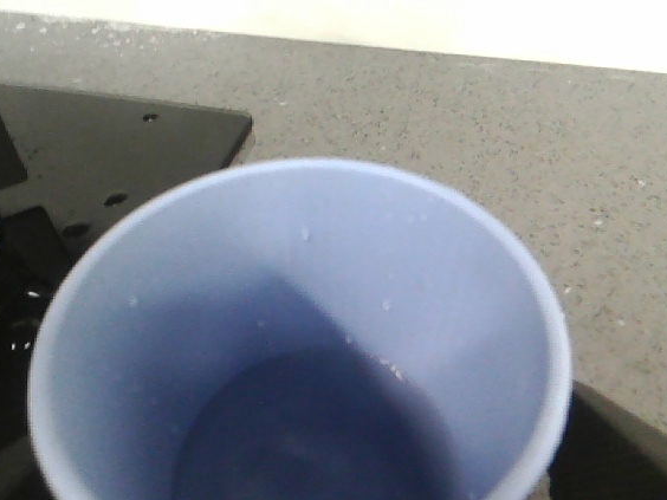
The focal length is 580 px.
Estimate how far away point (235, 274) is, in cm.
13.0
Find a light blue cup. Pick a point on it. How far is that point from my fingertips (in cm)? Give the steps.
Where the fingertips would meet: at (340, 428), depth ≈ 11.7 cm
Light blue cup: at (338, 302), depth ≈ 13.9 cm
Forward = object depth - fingertip depth = 13.9 - 11.7 = 2.2 cm
Right of the fingertips ≈ 0.0 cm
Down from the fingertips ≈ -2.4 cm
Distance = √(forward² + right² + down²) = √(2.2² + 0.0² + (-2.4)²) = 3.3 cm
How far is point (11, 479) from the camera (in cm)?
8.1
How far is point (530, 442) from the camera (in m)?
0.078
